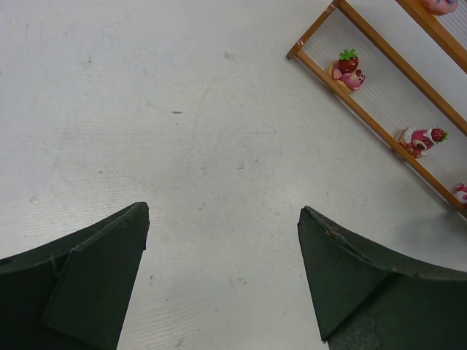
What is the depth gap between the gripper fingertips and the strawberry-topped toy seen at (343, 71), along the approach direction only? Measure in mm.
Roughly 338 mm.
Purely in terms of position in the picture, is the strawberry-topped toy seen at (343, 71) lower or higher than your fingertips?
In the picture, the strawberry-topped toy seen at (343, 71) appears higher than the fingertips.
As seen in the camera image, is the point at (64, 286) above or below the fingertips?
The point at (64, 286) appears below the fingertips in the camera image.
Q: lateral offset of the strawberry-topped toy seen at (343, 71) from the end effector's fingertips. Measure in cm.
For the strawberry-topped toy seen at (343, 71): 17.6 cm right.
